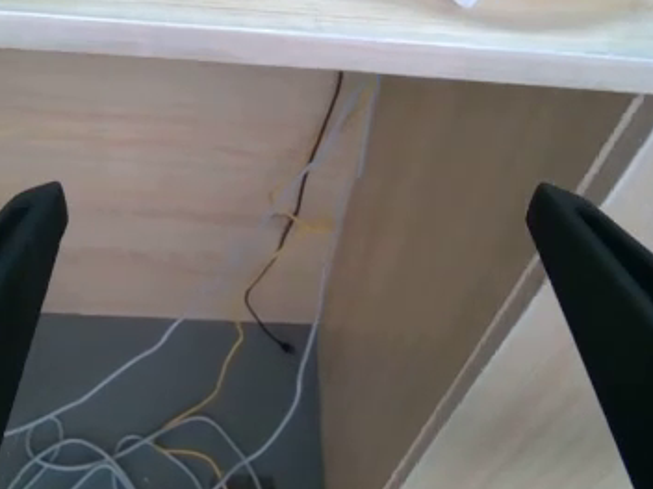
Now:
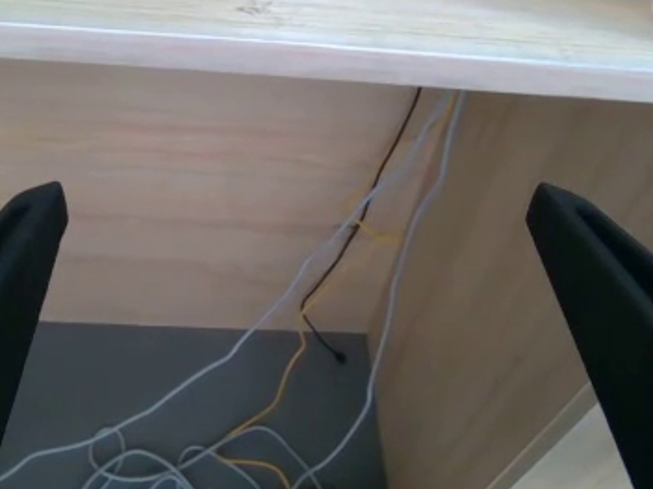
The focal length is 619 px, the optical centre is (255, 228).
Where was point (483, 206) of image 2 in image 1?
[394, 194]
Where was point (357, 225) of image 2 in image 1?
[292, 215]
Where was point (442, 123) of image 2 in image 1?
[362, 109]
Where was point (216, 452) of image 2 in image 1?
[153, 442]
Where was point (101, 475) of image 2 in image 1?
[35, 463]
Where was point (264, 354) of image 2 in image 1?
[203, 344]
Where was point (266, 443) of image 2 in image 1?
[204, 433]
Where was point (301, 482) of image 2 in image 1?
[235, 472]
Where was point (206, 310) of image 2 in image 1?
[150, 299]
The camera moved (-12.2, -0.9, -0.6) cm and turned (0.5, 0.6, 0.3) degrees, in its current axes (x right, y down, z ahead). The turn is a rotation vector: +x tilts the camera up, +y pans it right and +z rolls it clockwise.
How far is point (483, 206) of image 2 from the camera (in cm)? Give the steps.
Same point in image 1: (394, 194)
Lens distortion: small
Without the rotation = (394, 194) rotated by (-0.5, -0.6, -0.3) degrees = (387, 199)
Shift in x = 387 - 483 = -96 px
Pixels from centre = 387 - 255 = 132 px
Depth = (focal length * move right - pixels from centre * move ahead) / shift = (619 * (-12.2) - 132 * (-0.6)) / (-96) = (-7551.8 - (-79.2)) / (-96) = -7472.6 / (-96) = 77.8 cm
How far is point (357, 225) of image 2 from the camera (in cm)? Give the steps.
Same point in image 1: (292, 215)
Lens distortion: small
Without the rotation = (292, 215) rotated by (-0.5, -0.6, -0.3) degrees = (285, 220)
Shift in x = 285 - 357 = -72 px
Pixels from centre = 285 - 255 = 30 px
Depth = (focal length * move right - pixels from centre * move ahead) / shift = (619 * (-12.2) - 30 * (-0.6)) / (-72) = (-7551.8 - (-18)) / (-72) = -7533.8 / (-72) = 104.6 cm
